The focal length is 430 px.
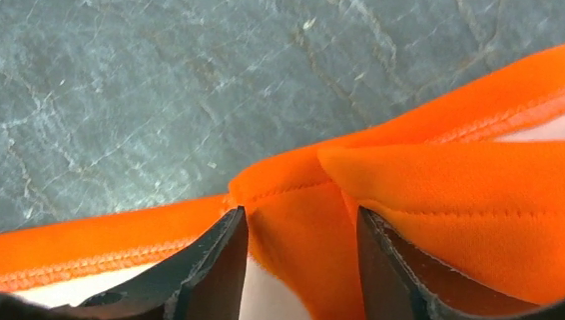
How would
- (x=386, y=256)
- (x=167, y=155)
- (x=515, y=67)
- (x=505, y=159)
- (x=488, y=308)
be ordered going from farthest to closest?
(x=167, y=155), (x=515, y=67), (x=505, y=159), (x=386, y=256), (x=488, y=308)

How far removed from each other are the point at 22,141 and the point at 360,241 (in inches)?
5.49

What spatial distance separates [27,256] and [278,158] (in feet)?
0.33

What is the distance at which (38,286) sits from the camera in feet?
0.53

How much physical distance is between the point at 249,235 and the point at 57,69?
10.8cm

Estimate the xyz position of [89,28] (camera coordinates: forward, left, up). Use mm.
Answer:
(189, 82, 56)

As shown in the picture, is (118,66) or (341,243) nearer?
(341,243)

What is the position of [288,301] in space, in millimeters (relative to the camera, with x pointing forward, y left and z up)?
(160, -3, -53)

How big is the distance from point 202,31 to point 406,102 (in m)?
0.09

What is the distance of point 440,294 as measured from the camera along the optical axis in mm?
75

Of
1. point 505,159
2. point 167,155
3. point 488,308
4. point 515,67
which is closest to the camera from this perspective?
point 488,308

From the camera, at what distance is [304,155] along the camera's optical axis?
15.5 centimetres

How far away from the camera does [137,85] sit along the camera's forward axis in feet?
0.60

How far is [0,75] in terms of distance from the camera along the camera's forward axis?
0.607ft

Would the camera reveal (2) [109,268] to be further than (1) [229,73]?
No

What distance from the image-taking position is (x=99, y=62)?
0.609 ft

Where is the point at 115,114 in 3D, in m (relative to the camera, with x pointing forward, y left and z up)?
(0.180, 0.068, 0.018)

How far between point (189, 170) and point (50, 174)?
55 mm

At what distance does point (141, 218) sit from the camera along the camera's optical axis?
0.552 ft

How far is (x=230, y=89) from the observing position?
18.2cm

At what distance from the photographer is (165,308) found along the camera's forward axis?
69 millimetres

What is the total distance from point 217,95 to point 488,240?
116 millimetres
